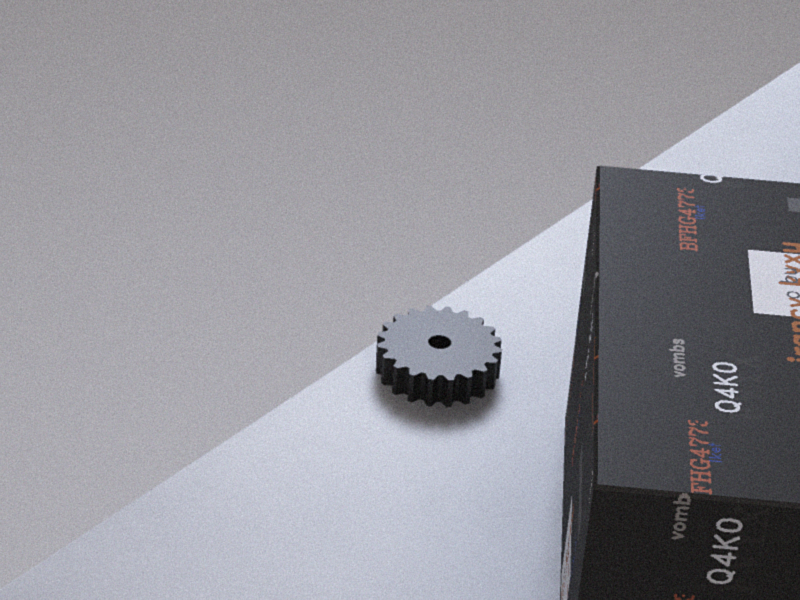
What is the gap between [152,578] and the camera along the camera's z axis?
51.3cm

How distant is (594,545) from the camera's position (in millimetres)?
435

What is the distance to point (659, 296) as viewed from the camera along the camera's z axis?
1.578 ft

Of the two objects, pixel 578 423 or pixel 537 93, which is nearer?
pixel 578 423

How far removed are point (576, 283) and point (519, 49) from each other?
1904 millimetres

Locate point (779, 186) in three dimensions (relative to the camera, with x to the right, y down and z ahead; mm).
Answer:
(91, -27, 522)

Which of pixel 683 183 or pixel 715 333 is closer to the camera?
pixel 715 333

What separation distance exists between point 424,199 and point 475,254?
4.27 inches

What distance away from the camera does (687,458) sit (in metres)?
0.43

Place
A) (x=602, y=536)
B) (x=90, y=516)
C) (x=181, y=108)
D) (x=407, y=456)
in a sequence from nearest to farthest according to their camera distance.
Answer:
(x=602, y=536), (x=407, y=456), (x=90, y=516), (x=181, y=108)

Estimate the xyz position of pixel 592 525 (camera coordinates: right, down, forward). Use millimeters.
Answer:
(38, 45, 432)

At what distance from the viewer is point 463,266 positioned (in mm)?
2135

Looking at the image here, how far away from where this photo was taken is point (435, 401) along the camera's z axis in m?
0.57

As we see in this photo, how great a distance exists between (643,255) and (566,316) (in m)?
0.12

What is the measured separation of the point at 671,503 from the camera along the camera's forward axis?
0.43 metres

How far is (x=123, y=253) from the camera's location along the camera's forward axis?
2.12 m

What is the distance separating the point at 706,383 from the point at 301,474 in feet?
0.43
